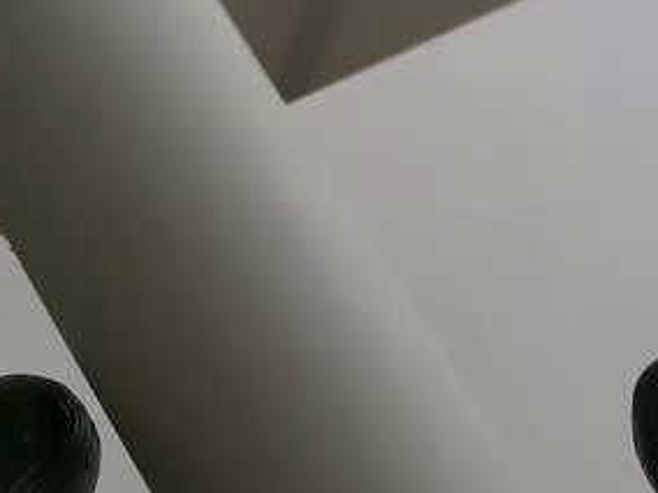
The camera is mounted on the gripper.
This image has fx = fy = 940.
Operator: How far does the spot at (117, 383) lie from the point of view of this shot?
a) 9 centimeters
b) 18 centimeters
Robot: a
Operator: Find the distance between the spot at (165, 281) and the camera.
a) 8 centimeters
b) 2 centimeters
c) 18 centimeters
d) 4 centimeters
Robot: a
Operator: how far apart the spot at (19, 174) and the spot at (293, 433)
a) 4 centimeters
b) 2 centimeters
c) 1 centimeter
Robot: a
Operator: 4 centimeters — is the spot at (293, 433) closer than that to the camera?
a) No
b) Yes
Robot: a
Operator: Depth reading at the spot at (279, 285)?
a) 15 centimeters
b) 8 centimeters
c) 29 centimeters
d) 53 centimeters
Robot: b
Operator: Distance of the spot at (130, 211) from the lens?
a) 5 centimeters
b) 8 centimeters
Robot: b
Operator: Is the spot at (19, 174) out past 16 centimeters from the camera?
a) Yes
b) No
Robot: b
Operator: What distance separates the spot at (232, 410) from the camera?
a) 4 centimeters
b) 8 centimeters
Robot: b
